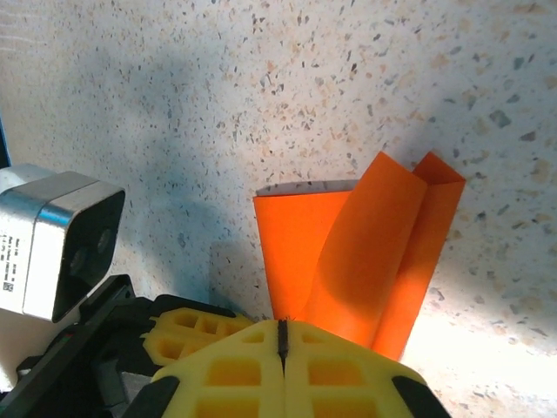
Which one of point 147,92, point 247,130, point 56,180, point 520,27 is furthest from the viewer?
point 147,92

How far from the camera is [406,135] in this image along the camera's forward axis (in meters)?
0.100

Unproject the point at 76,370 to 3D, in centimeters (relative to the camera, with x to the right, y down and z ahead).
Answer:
(-7.4, 5.7, 12.2)

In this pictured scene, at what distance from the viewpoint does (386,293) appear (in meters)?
0.104

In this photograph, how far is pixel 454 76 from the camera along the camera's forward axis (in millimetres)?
88

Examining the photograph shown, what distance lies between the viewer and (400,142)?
0.102 metres

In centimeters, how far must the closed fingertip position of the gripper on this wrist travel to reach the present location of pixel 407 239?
4.6

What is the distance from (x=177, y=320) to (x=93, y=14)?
8.11 inches

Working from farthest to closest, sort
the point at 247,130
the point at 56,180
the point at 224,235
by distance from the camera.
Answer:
the point at 224,235, the point at 247,130, the point at 56,180

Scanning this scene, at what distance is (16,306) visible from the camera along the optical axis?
0.111 m

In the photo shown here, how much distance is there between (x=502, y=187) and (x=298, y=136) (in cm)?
6.8

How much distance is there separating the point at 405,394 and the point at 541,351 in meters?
0.057

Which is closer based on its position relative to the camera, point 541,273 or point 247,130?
point 541,273

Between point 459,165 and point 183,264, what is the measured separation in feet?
0.531

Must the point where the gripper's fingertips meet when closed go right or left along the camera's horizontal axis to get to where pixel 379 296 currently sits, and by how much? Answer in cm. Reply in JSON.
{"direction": "right", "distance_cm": 2.9}

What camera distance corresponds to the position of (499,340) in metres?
0.094

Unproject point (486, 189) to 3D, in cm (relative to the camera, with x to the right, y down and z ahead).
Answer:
(5.4, -0.6, 8.8)

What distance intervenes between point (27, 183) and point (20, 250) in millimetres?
23

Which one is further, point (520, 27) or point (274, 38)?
point (274, 38)

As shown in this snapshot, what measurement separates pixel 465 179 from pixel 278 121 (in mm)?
70

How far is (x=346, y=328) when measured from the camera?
107mm

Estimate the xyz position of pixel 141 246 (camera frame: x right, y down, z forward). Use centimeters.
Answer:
(-9.8, 2.4, 24.1)

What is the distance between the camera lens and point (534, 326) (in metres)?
0.087

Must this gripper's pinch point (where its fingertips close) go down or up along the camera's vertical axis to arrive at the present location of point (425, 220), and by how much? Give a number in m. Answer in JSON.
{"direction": "up", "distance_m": 0.032}

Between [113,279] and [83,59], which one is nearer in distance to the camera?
[113,279]

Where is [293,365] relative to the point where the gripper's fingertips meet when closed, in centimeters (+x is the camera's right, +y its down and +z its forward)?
(0.1, -0.5, -2.7)

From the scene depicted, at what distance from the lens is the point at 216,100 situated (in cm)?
15.5
